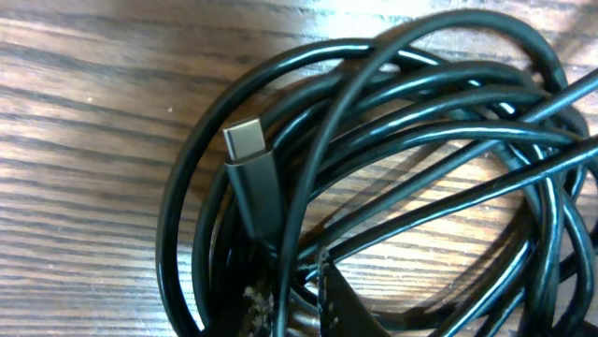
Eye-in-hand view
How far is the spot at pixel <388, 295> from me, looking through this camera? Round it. It's 4 inches away.
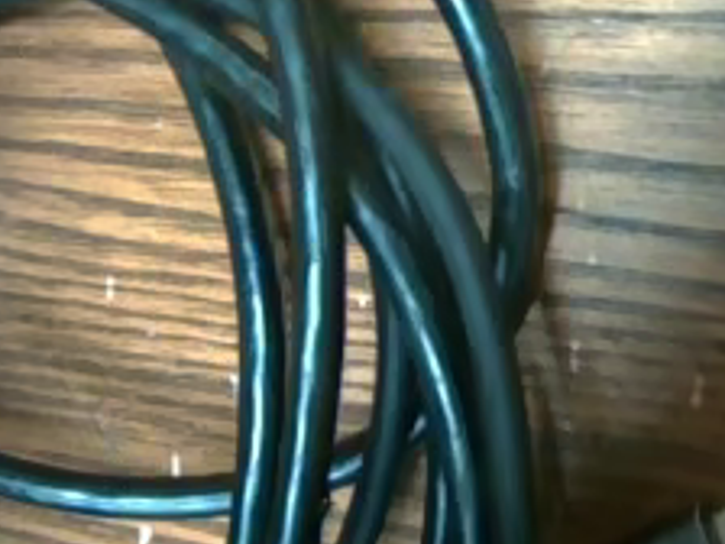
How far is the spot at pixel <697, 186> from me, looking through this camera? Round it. It's 4 inches away.
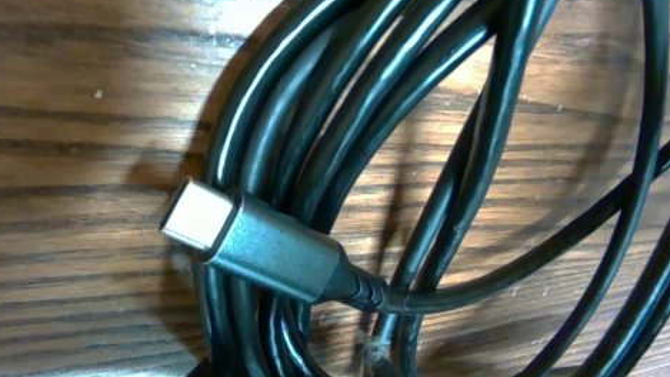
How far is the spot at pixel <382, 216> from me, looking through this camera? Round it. It's 4 inches away.
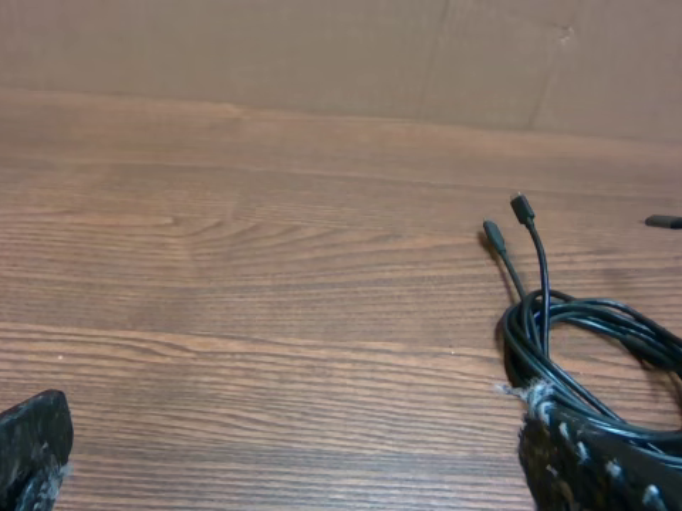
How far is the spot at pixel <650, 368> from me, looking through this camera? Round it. It's 12 inches away.
